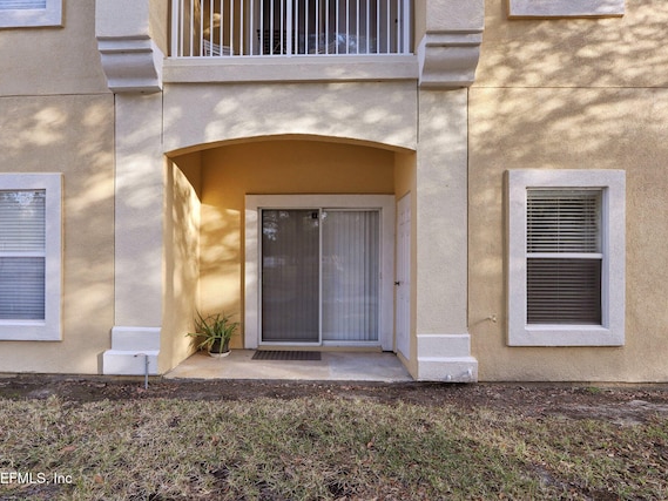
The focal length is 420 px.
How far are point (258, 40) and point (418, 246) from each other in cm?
412

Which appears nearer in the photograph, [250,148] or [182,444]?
[182,444]

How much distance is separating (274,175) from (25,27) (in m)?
3.64

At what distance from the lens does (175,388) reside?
15.9 feet

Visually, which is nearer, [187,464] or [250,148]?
[187,464]

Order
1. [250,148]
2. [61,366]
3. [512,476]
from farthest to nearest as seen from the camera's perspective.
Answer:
[250,148], [61,366], [512,476]

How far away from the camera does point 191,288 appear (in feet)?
20.5

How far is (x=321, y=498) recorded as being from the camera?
2.81m

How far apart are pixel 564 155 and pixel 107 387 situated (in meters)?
6.03

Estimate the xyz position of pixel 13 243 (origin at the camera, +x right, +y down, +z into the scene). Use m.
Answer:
(-4.06, -0.09, 5.20)

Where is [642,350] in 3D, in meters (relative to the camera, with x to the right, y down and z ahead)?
(3.62, 1.17, 5.11)

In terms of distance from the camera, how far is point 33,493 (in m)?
2.78

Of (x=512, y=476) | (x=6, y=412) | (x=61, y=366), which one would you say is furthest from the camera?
(x=61, y=366)

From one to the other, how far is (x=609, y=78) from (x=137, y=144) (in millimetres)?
5723

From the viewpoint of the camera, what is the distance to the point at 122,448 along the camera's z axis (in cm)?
333

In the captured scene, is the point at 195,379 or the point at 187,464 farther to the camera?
the point at 195,379

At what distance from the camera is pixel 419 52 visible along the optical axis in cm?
498

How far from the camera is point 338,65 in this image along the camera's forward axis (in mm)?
5048

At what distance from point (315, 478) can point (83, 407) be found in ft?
8.81

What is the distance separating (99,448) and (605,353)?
17.7 ft

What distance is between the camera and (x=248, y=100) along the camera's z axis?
5096 millimetres

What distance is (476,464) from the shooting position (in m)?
3.25

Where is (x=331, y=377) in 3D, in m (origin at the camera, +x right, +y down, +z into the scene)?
(-0.03, 1.58, 5.28)
